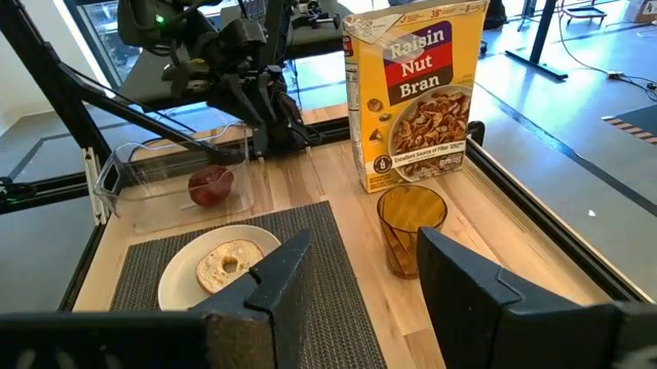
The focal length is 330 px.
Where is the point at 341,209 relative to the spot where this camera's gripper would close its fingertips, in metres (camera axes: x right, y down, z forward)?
(0.002, 0.027, 0.501)

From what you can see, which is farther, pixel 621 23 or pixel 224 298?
pixel 621 23

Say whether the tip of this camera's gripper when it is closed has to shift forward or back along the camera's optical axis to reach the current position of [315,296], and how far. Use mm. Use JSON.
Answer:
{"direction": "forward", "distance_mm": 365}

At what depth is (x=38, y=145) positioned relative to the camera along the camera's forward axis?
9.918 ft

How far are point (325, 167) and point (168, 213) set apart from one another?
324 millimetres

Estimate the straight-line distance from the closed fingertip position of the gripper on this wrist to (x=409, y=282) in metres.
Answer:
0.401

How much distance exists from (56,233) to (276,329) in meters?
2.560

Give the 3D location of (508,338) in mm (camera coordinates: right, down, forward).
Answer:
(30, 27, 57)

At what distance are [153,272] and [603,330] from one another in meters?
0.603

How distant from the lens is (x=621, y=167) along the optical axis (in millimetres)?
2004

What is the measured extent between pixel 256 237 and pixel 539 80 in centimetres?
337.6

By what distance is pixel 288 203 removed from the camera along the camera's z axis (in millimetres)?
636

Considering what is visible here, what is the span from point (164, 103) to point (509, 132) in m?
2.311

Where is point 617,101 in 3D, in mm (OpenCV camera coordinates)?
(2241, -656, 2608)

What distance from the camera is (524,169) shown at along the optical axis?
2.077 meters

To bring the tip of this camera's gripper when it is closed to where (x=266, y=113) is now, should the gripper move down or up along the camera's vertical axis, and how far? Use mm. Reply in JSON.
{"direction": "up", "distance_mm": 125}

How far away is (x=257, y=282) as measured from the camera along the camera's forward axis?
0.069 metres

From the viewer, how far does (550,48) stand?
11.820ft

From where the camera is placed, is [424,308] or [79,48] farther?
[79,48]

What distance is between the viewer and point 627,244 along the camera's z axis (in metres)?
1.567

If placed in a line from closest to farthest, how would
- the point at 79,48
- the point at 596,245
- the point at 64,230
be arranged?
the point at 596,245 → the point at 64,230 → the point at 79,48

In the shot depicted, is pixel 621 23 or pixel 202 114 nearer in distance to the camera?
pixel 202 114

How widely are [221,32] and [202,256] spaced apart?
0.340m

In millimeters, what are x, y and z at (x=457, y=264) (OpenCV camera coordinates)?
(28, 18, 76)

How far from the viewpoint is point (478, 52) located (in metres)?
0.525

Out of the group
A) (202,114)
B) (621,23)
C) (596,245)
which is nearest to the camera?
(202,114)

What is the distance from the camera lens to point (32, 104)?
3461mm
